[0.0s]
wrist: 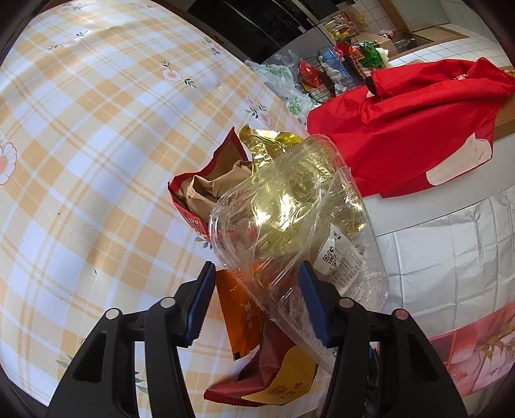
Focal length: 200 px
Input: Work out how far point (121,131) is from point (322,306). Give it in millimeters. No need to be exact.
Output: 199 millimetres
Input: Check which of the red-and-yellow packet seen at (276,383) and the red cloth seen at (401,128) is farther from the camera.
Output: the red cloth
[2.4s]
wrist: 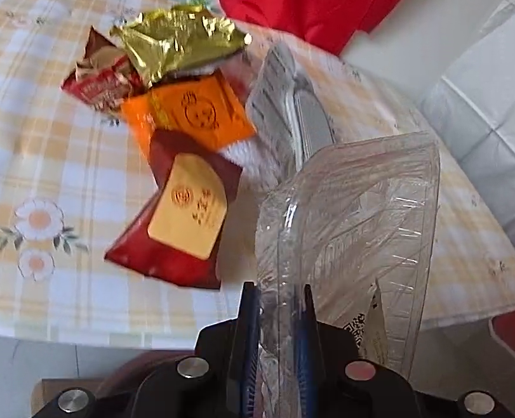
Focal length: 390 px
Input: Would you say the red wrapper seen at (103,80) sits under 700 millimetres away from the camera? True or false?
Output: true
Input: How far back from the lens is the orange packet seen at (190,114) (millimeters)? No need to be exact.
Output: 345 millimetres
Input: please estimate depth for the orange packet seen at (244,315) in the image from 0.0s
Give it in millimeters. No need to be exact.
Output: 127 millimetres
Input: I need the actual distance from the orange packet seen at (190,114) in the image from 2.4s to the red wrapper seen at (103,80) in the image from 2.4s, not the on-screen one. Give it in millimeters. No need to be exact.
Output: 86 millimetres
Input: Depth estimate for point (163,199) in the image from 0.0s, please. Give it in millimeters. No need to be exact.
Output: 157 millimetres
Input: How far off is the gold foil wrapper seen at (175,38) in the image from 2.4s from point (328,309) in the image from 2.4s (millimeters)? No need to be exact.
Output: 294 millimetres
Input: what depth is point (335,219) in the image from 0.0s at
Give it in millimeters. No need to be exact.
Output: 147 millimetres
